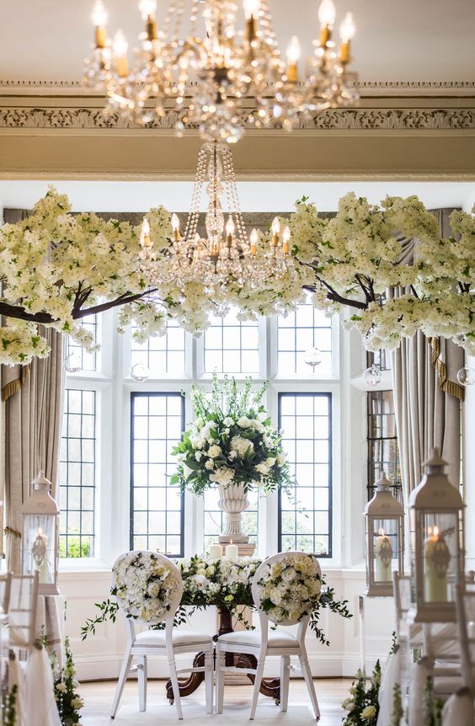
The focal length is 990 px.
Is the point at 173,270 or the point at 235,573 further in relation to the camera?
the point at 235,573

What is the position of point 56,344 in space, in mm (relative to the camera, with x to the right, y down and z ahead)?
(-1669, -167, 9102)

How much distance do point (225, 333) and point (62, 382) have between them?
6.23ft

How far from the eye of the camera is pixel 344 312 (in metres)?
10.0

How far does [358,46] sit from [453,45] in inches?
25.5

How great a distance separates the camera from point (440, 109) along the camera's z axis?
7.61 metres

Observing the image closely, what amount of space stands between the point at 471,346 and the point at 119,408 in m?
4.29

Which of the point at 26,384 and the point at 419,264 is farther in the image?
the point at 26,384

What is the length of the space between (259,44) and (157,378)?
6307 millimetres

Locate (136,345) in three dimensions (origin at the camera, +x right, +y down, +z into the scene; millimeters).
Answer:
(-1022, -175, 10047)

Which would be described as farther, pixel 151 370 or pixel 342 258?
pixel 151 370

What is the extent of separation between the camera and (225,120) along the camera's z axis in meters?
4.04

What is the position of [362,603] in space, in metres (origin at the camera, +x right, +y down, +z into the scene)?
(0.82, 1.58, 6.50)

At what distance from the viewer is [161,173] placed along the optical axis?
766 cm

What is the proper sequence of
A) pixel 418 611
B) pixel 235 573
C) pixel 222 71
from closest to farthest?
pixel 222 71, pixel 418 611, pixel 235 573

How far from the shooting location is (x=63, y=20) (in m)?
6.40

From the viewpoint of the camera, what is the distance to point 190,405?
987 centimetres

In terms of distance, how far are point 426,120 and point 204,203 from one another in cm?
207

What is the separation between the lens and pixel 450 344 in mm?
8672

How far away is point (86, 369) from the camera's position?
32.2ft

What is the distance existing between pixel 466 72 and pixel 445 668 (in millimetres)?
4475

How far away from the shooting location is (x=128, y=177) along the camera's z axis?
7.68m

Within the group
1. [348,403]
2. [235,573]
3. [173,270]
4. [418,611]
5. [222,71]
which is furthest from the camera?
[348,403]
